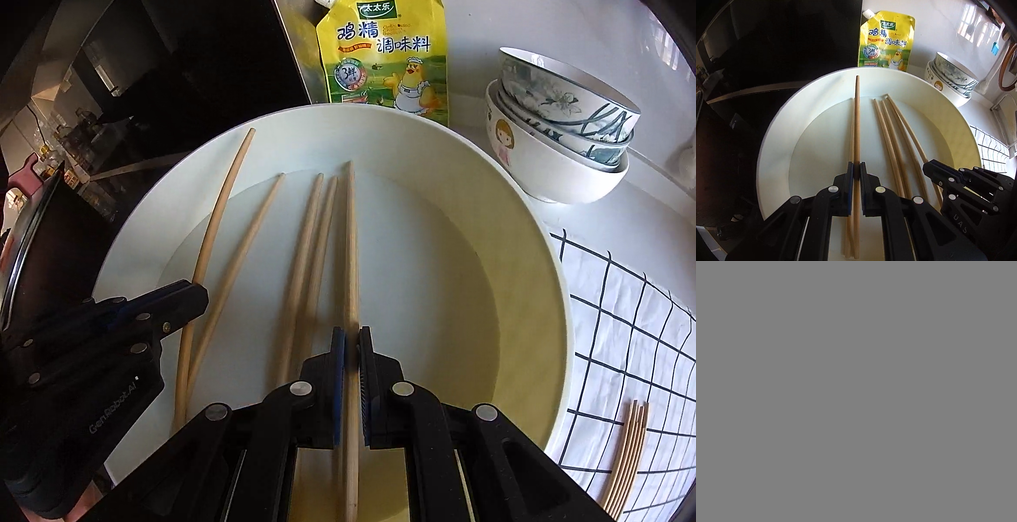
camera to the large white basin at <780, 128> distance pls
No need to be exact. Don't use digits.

one hundred twenty millimetres

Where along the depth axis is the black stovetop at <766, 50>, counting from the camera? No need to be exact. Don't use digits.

one hundred fifty-two millimetres

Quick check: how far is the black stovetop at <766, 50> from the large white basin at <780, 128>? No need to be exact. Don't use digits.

one hundred ninety millimetres

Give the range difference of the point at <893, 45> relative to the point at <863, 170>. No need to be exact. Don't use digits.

ninety-seven millimetres

